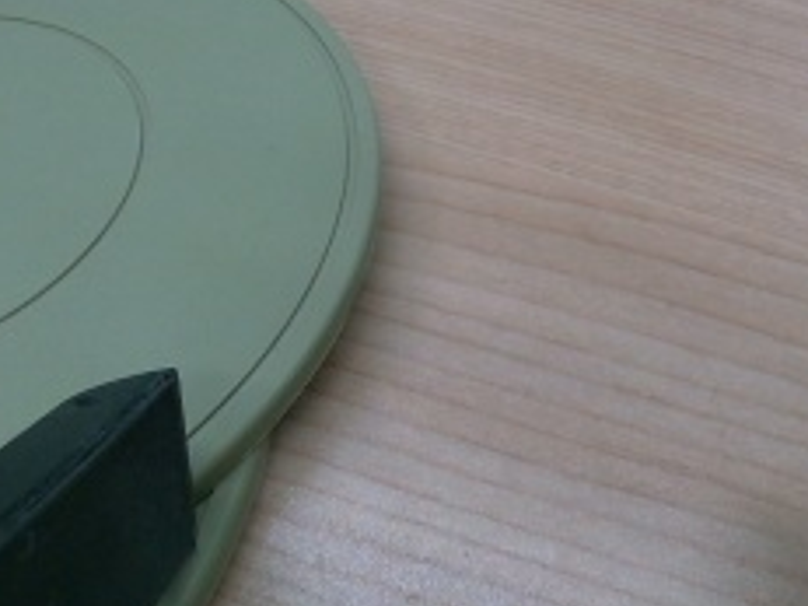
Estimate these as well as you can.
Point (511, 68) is 0.0 inches above the table.
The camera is 4.2 inches above the table.
